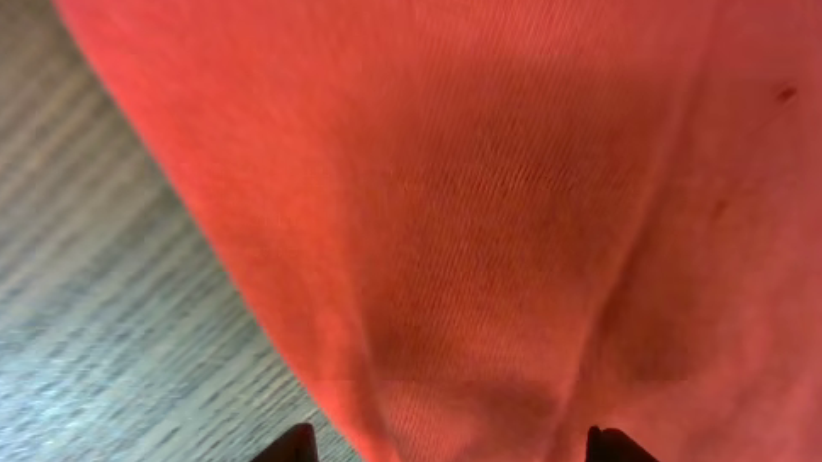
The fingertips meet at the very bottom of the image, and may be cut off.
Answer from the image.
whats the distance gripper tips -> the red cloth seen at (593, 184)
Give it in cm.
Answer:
6 centimetres
